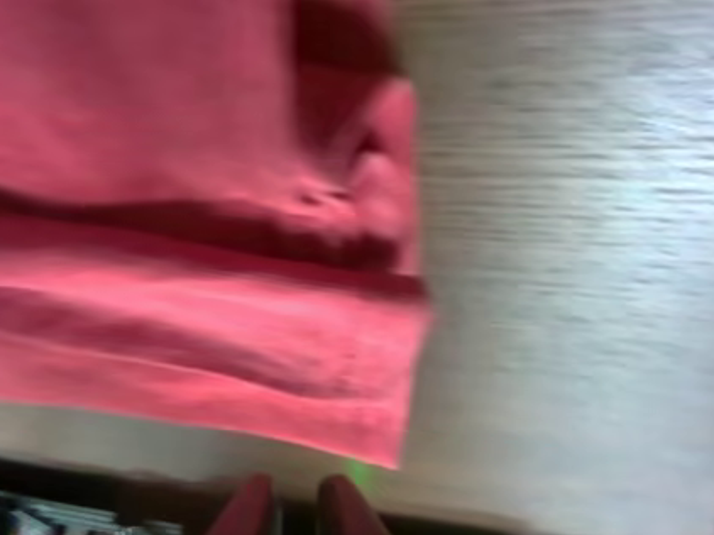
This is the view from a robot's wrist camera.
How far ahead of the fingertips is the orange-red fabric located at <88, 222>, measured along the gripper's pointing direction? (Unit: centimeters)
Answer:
4.7 centimeters from the fingertips.
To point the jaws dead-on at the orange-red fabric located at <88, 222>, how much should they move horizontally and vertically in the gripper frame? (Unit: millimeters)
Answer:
Shift 47 millimeters left and 36 millimeters up.
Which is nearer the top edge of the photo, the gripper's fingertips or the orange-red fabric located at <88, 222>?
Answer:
The orange-red fabric located at <88, 222> is closer to the top edge than the gripper's fingertips.
